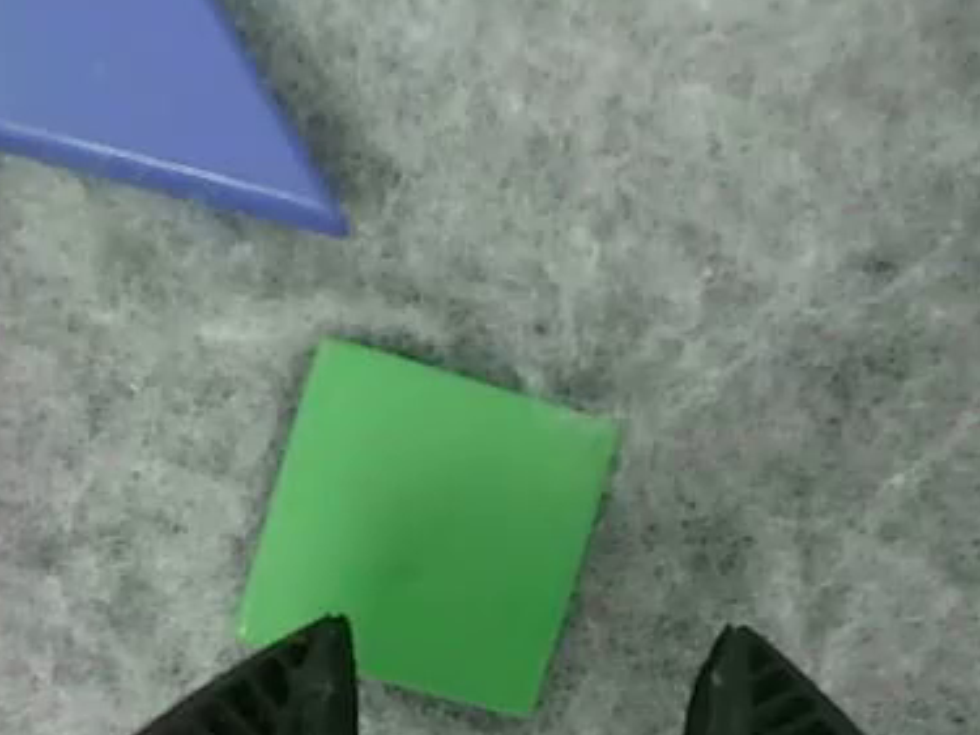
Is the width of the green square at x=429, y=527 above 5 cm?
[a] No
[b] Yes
a
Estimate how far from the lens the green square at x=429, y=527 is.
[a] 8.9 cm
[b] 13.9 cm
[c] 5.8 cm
b
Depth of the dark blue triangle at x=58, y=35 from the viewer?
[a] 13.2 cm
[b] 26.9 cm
a
